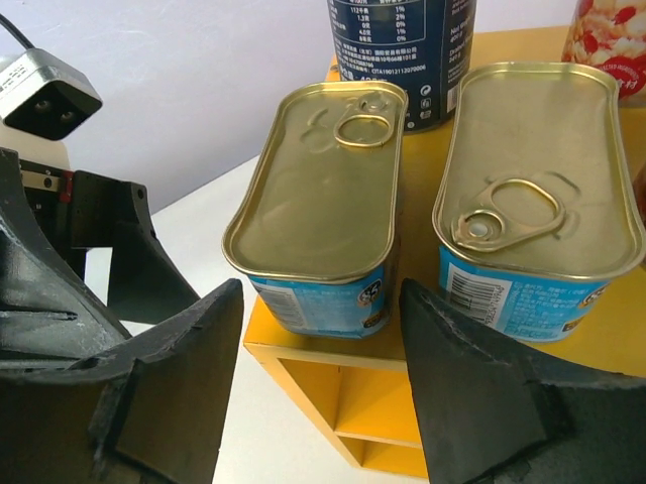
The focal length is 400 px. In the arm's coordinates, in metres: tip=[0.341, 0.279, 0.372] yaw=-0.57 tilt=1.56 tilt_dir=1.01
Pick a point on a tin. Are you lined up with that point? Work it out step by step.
Tin: at (537, 222)
Going straight down, the gripper lands at: (321, 286)
Offset right in the picture ≈ 0.071 m
Offset up in the picture ≈ -0.002 m
Picture right, in the arm's axes = (cos(yaw), sin(yaw)) = (cos(-0.57), sin(-0.57)) = (0.842, -0.540)
Picture up, in the arm's axes = (-sin(yaw), cos(yaw)) = (0.540, 0.842)
Move = offset right × picture right + offset up × picture up = 0.071 × (0.842, -0.540) + (-0.002) × (0.540, 0.842) = (0.059, -0.040) m
New position = tip + move = (0.341, 0.279) + (0.059, -0.040) = (0.400, 0.239) m
Distance to move = √(0.059² + (-0.040)²) = 0.071 m
Lined up (within 0.02 m)? 0.071 ≥ 0.02, so no
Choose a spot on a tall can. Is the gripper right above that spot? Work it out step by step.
Tall can: at (411, 44)
Going straight down, the gripper lands at: (321, 286)
Offset right in the picture ≈ 0.048 m
Offset up in the picture ≈ 0.103 m
Picture right, in the arm's axes = (cos(yaw), sin(yaw)) = (cos(-0.57), sin(-0.57)) = (0.842, -0.540)
Picture up, in the arm's axes = (-sin(yaw), cos(yaw)) = (0.540, 0.842)
Move = offset right × picture right + offset up × picture up = 0.048 × (0.842, -0.540) + 0.103 × (0.540, 0.842) = (0.096, 0.061) m
New position = tip + move = (0.341, 0.279) + (0.096, 0.061) = (0.437, 0.340) m
Distance to move = √(0.096² + 0.061²) = 0.114 m
Lined up (within 0.02 m)? 0.114 ≥ 0.02, so no
